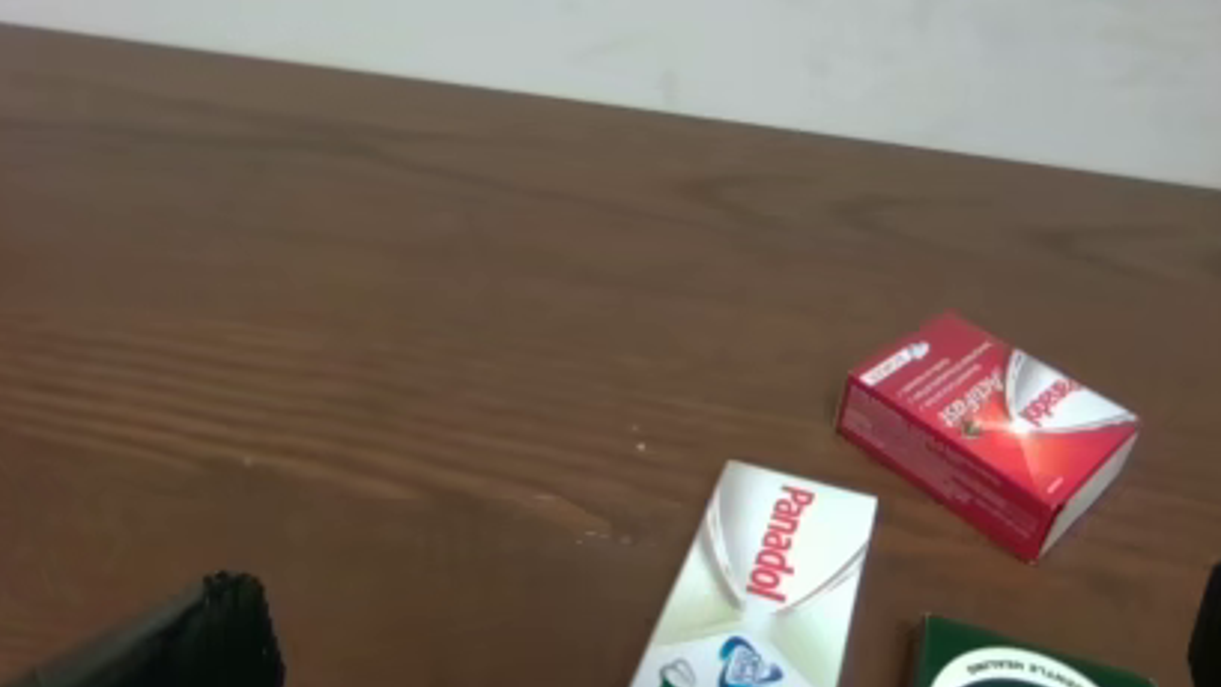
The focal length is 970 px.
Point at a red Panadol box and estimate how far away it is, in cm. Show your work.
Location: (959, 410)
Opposite edges: (883, 352), (1094, 499)
Size in the image = √((1094 − 883)² + (499 − 352)²) = 257 px
Physical size ≈ 8.9 cm
Distance from the camera = focal length × physical size ÷ size in the image = 970 × 8.9 ÷ 257 = 33.6 cm
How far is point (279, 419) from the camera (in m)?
0.348
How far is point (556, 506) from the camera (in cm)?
32.8
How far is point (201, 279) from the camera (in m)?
0.414
